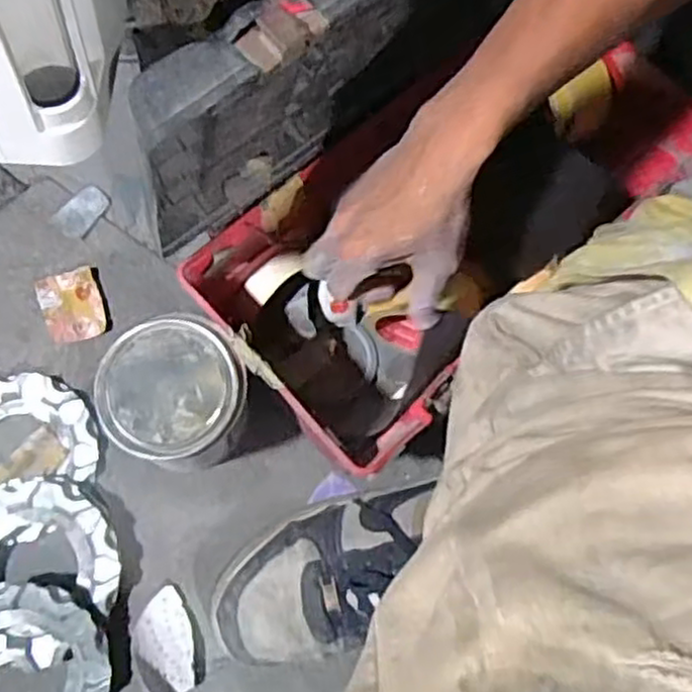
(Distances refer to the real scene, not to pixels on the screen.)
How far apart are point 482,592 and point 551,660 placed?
27 mm

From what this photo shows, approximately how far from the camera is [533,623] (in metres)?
0.251

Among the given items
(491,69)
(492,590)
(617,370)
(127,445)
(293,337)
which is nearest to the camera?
(492,590)

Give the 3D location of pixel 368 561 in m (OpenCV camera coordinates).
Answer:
(0.014, 0.155, 0.556)

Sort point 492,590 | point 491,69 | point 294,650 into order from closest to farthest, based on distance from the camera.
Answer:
1. point 492,590
2. point 491,69
3. point 294,650

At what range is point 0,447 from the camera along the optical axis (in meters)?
0.604

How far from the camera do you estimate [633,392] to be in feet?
1.032

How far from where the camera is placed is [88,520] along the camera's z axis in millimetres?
570

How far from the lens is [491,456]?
0.341 m

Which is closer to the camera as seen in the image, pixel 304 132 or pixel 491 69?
pixel 491 69

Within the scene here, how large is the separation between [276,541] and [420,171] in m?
0.306

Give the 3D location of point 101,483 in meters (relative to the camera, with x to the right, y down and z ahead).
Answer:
(-0.205, 0.114, 0.606)

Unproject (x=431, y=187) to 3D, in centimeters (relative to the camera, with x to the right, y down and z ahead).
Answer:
(5.1, -9.5, 43.3)

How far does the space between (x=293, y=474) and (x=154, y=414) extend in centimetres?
16.8

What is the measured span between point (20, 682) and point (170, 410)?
0.248m

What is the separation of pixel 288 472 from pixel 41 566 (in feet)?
0.701

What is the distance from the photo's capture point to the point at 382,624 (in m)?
0.306

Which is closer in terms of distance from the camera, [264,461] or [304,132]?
[304,132]

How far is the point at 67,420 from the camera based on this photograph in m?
0.607

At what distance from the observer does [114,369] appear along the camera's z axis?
1.661 ft

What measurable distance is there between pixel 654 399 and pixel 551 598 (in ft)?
0.325

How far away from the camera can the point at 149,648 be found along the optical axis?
586 mm

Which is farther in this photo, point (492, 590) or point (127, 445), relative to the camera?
point (127, 445)
